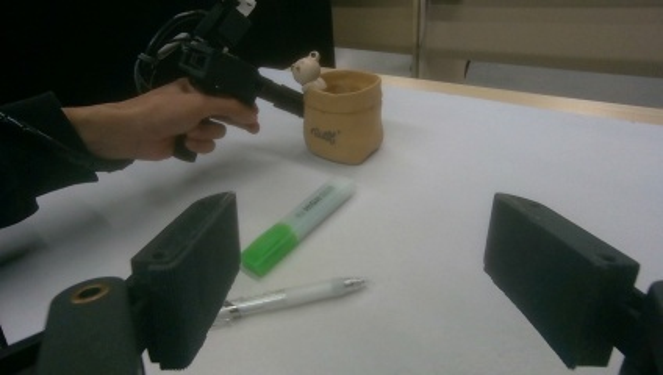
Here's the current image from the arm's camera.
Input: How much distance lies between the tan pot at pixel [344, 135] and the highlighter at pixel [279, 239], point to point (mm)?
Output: 131 mm
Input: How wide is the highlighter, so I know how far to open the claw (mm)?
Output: 23 mm
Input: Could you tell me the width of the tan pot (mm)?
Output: 75 mm
